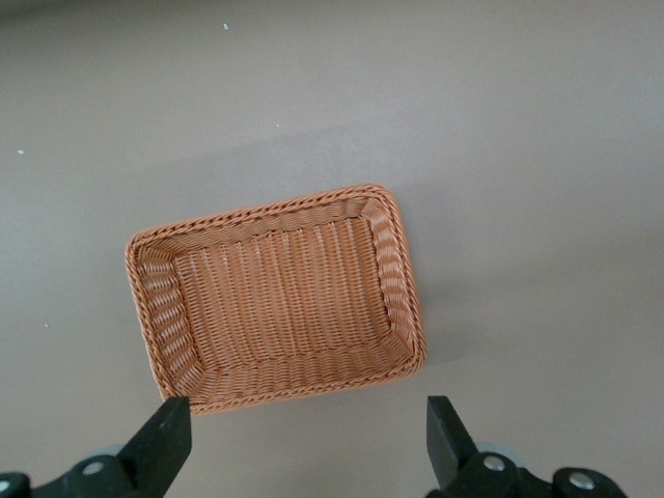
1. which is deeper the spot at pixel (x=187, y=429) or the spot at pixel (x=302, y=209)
spot at pixel (x=302, y=209)
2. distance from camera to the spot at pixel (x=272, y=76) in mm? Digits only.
528
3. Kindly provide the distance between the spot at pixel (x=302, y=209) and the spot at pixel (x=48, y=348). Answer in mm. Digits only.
425
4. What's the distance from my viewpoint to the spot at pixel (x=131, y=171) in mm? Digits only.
545
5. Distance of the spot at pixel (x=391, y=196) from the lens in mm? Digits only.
474
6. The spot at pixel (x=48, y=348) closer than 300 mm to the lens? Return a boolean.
False
